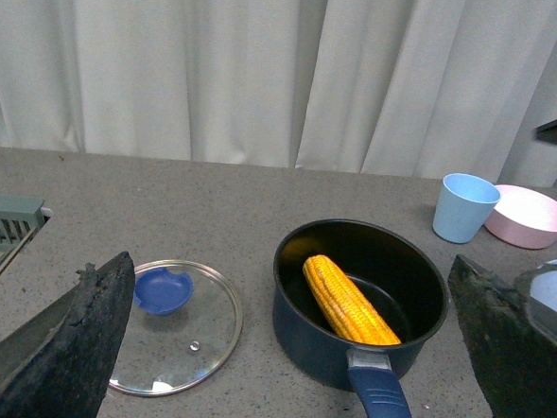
### How far must the arm move sideways so the gripper is aligned with the pot near (306, 338)?
37 millimeters right

### Give the along-axis distance from the fingertip plane to the pot near (306, 338).
148 millimeters

### In the camera on the hand, the pot near (306, 338) is how much up or down from the gripper center line?
208 millimeters down

